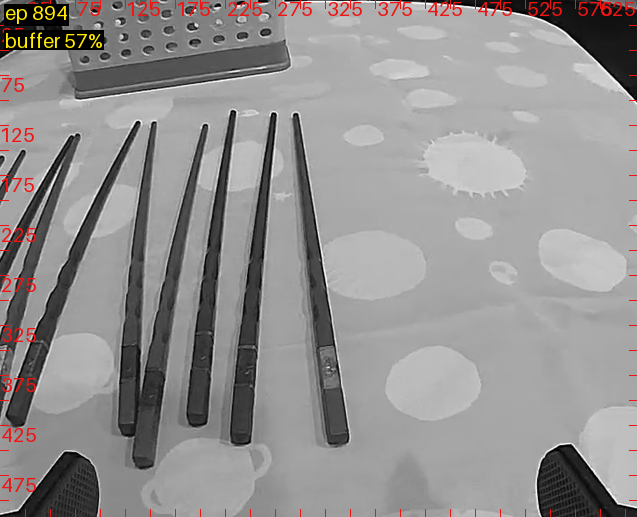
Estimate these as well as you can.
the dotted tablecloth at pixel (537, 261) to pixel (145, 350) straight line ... 0.182 m
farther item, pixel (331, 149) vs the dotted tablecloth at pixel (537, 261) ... Pixel (331, 149)
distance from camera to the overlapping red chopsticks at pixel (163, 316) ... 0.222 m
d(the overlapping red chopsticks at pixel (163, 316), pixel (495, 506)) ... 0.150 m
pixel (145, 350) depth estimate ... 0.215 m
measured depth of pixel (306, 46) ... 0.472 m
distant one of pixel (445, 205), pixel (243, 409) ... Pixel (445, 205)
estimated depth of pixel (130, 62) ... 0.406 m
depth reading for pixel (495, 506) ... 0.158 m
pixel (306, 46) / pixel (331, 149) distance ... 0.196 m
